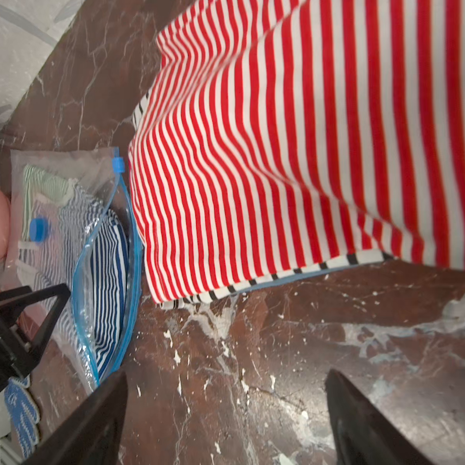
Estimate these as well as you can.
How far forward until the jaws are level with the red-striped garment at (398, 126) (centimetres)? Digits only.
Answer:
6.8
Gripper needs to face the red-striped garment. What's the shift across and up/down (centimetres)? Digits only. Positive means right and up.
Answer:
[+8.1, +7.5]
